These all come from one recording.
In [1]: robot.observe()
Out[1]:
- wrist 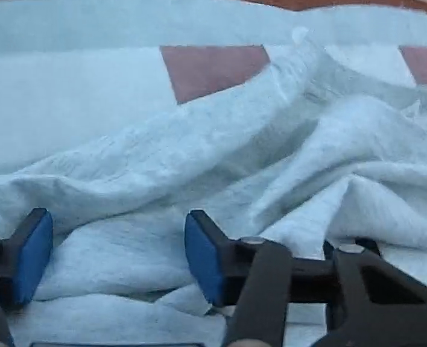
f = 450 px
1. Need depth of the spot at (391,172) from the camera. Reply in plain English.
Maybe 191 mm.
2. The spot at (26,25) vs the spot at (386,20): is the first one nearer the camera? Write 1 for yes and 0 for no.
1
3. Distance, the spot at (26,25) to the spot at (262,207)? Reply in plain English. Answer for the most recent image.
They're about 129 mm apart.
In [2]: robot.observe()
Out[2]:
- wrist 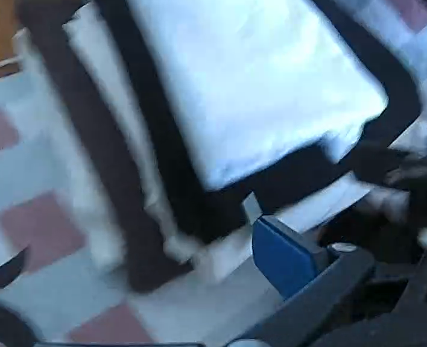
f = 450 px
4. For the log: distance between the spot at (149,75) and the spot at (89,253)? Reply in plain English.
Close to 190 mm.
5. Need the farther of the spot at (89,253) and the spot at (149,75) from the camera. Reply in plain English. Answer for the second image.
The spot at (89,253) is further.
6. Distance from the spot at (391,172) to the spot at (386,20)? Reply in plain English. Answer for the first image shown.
It comes to 176 mm.
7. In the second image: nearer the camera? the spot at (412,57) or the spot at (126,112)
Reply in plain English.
The spot at (126,112) is closer to the camera.
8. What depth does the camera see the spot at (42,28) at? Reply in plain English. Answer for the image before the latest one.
The spot at (42,28) sits about 183 mm away.
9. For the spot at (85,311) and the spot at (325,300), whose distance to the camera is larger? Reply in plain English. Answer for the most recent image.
It would be the spot at (85,311).
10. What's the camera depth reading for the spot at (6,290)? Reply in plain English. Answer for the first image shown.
Roughly 98 mm from the viewpoint.
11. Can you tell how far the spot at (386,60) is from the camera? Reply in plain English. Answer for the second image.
Somewhere near 385 mm.
